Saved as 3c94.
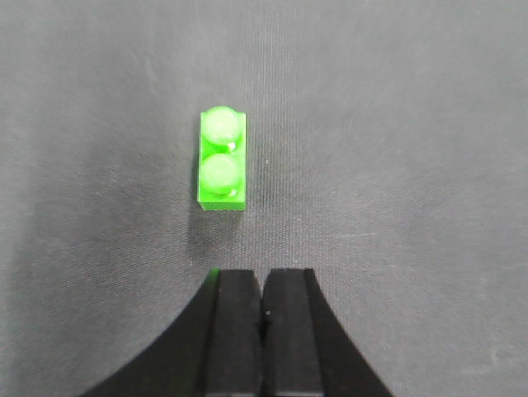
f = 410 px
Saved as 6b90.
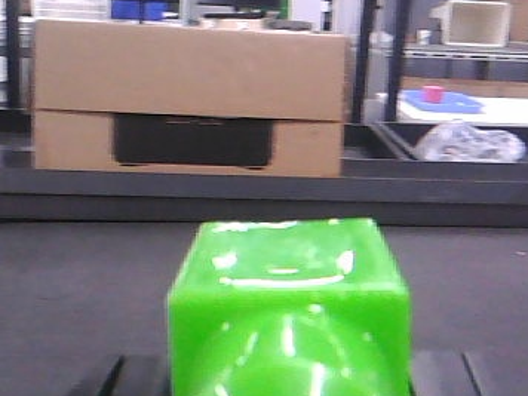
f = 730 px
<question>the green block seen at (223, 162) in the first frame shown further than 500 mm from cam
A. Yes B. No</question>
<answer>B. No</answer>
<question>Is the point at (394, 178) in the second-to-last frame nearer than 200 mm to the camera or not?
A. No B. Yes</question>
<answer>A. No</answer>
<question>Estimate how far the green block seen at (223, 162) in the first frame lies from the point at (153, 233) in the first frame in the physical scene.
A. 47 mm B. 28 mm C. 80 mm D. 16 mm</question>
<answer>C. 80 mm</answer>
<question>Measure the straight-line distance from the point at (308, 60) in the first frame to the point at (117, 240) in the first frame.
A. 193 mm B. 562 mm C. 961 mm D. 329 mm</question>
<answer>A. 193 mm</answer>
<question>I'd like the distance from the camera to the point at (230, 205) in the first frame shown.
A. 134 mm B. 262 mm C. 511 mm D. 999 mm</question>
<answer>B. 262 mm</answer>
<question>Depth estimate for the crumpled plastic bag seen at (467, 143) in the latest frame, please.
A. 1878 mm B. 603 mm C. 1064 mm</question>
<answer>A. 1878 mm</answer>
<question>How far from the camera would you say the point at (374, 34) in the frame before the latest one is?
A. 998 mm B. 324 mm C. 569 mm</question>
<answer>B. 324 mm</answer>
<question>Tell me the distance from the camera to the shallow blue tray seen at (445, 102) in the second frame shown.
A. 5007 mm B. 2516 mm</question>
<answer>B. 2516 mm</answer>
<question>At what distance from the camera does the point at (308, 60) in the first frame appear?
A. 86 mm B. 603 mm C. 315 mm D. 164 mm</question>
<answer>C. 315 mm</answer>
